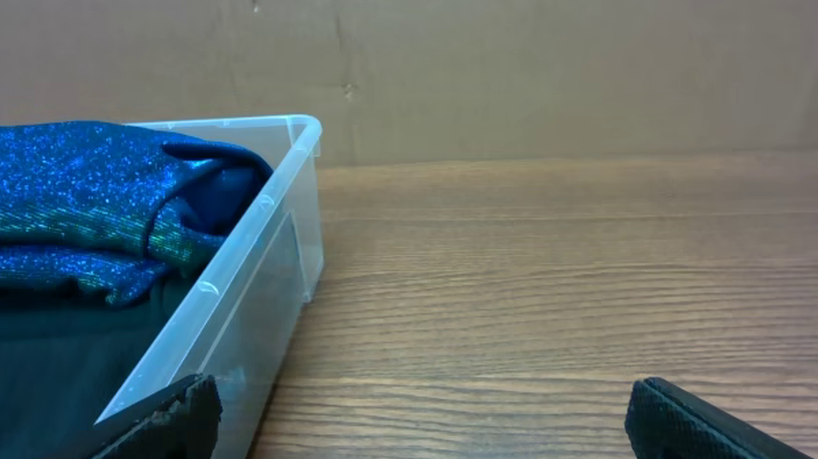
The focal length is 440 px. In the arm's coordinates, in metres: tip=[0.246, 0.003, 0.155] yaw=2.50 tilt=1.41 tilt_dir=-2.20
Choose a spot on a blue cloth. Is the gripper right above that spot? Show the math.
Blue cloth: pixel (122, 199)
Spot straight below the gripper: below the picture
Offset right in the picture ≈ -0.163 m
Offset up in the picture ≈ 0.145 m
Picture right, in the arm's axes = (cos(yaw), sin(yaw)) = (cos(2.50), sin(2.50)) = (-0.801, 0.598)
Picture up, in the arm's axes = (-sin(yaw), cos(yaw)) = (-0.598, -0.801)
Move = offset right × picture right + offset up × picture up = -0.163 × (-0.801, 0.598) + 0.145 × (-0.598, -0.801) = (0.044, -0.214) m
Target = tip + move = (0.246, 0.003) + (0.044, -0.214) = (0.290, -0.211) m
Distance to move = √(0.044² + (-0.214)²) = 0.218 m
Lined up (within 0.02 m)? 0.218 ≥ 0.02, so no
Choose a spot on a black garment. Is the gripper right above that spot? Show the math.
Black garment: pixel (70, 343)
Spot straight below the gripper: below the picture
Offset right in the picture ≈ -0.145 m
Offset up in the picture ≈ 0.062 m
Picture right, in the arm's axes = (cos(yaw), sin(yaw)) = (cos(2.50), sin(2.50)) = (-0.801, 0.598)
Picture up, in the arm's axes = (-sin(yaw), cos(yaw)) = (-0.598, -0.801)
Move = offset right × picture right + offset up × picture up = -0.145 × (-0.801, 0.598) + 0.062 × (-0.598, -0.801) = (0.079, -0.136) m
Target = tip + move = (0.246, 0.003) + (0.079, -0.136) = (0.325, -0.133) m
Distance to move = √(0.079² + (-0.136)²) = 0.157 m
Lined up (within 0.02 m)? 0.157 ≥ 0.02, so no
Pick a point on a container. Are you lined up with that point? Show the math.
Container: pixel (222, 339)
Spot straight below the gripper: below the picture
Offset right in the picture ≈ -0.098 m
Offset up in the picture ≈ 0.086 m
Picture right, in the arm's axes = (cos(yaw), sin(yaw)) = (cos(2.50), sin(2.50)) = (-0.801, 0.598)
Picture up, in the arm's axes = (-sin(yaw), cos(yaw)) = (-0.598, -0.801)
Move = offset right × picture right + offset up × picture up = -0.098 × (-0.801, 0.598) + 0.086 × (-0.598, -0.801) = (0.027, -0.127) m
Target = tip + move = (0.246, 0.003) + (0.027, -0.127) = (0.273, -0.124) m
Distance to move = √(0.027² + (-0.127)²) = 0.130 m
Lined up (within 0.02 m)? 0.130 ≥ 0.02, so no
